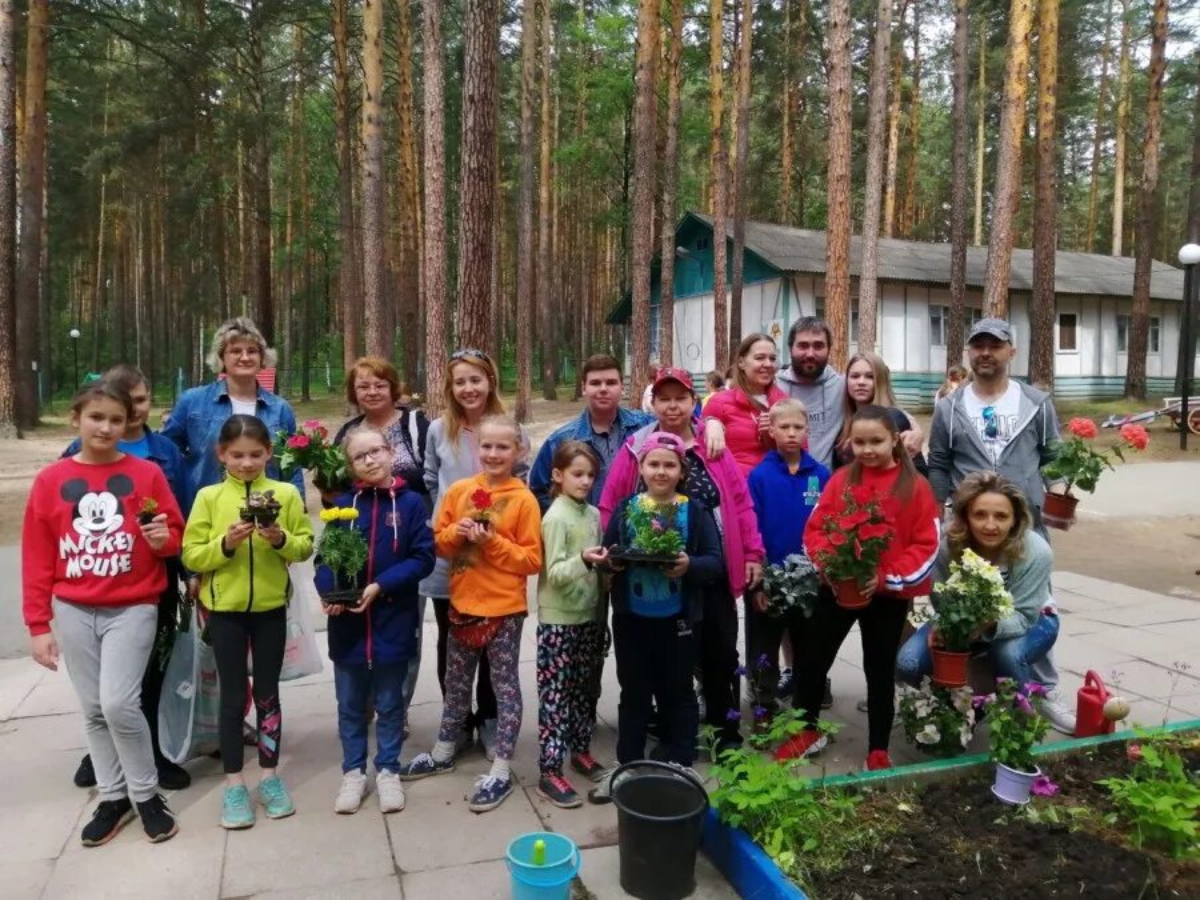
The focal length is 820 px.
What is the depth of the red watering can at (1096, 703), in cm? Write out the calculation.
Opposite edges: (1091, 670), (1091, 736)
Real span ≈ 29.4 cm
Apparent span = 736 − 670 = 66 px
Distance from the camera = focal length × real span ÷ apparent span = 820 × 29.4 ÷ 66 = 365.3 cm
